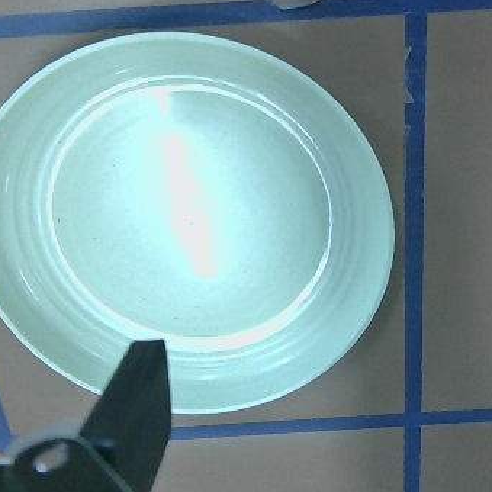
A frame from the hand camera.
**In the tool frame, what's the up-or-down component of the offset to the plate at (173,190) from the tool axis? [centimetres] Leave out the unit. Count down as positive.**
-0.3

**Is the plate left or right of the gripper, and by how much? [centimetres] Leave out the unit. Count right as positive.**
-8.7

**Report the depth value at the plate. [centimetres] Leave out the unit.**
32.7

